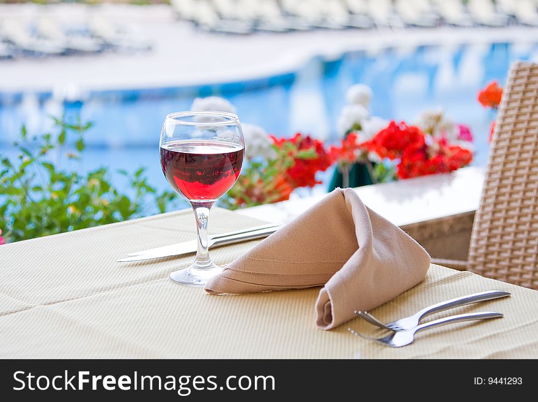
**Question:** is the red wine in glass @ column 201, row 167 thinner than 0.04 m across
**Answer:** no

**Question:** Along whichever side is longest, how long is the wine glass rim? (in m)
**Answer:** 0.065 m

**Question:** Judging by the image, how wide do you think the wine glass @ column 201, row 172 is? (in m)
**Answer:** 0.066 m

**Question:** Longest visible extent of the wine glass @ column 201, row 172? (in m)
**Answer:** 0.153 m

